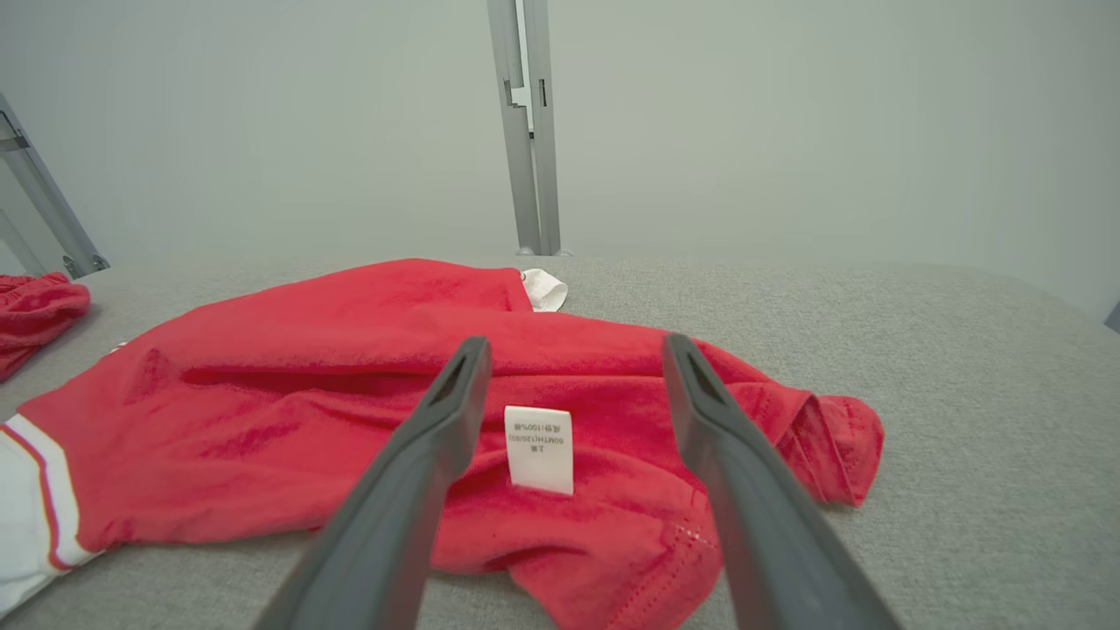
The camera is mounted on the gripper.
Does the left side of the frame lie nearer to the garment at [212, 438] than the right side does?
Yes

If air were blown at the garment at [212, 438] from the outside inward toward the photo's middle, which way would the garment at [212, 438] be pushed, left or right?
Right

